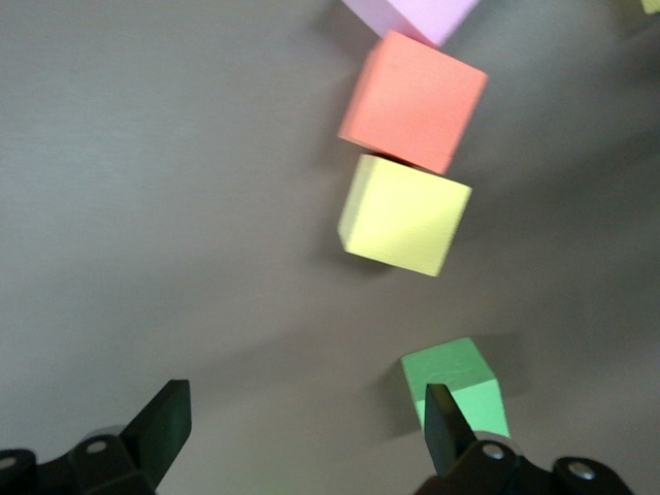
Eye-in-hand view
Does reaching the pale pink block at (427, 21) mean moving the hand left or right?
Right
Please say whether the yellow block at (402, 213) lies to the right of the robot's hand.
Yes
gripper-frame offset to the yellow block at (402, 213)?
Right by 2.1 in, up by 3.1 in and forward by 3.3 in
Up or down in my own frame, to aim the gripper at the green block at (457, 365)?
Down
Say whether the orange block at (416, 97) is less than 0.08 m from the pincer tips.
No
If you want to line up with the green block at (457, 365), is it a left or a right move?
Right
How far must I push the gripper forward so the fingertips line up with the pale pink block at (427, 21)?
2.7 in
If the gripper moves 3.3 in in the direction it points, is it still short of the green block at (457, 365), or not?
Yes
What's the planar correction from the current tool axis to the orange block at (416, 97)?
Right by 2.2 in and up by 5.7 in
